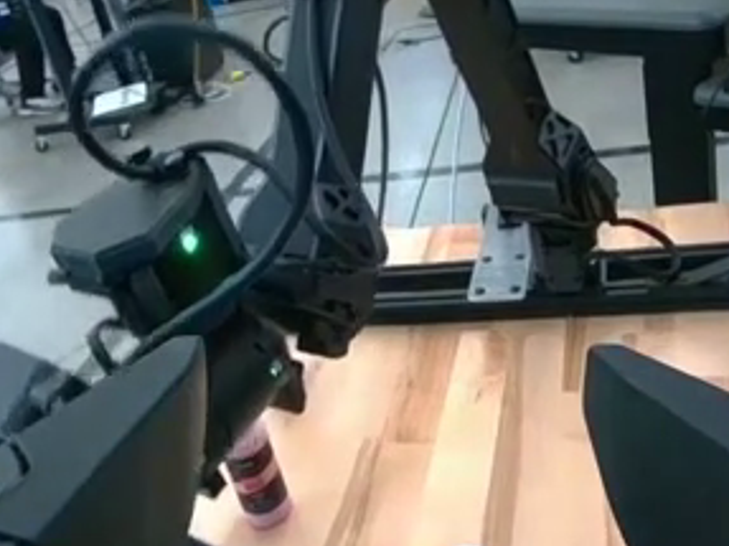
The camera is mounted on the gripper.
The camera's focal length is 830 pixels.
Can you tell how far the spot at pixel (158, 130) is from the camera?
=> 4.155m or so.
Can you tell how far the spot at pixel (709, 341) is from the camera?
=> 0.642m or so.
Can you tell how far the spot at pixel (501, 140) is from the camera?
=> 0.618m or so.
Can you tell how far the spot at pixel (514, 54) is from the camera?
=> 0.560m or so.
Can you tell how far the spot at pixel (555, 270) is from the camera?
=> 0.709m or so.
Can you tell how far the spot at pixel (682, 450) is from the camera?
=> 0.085m or so.
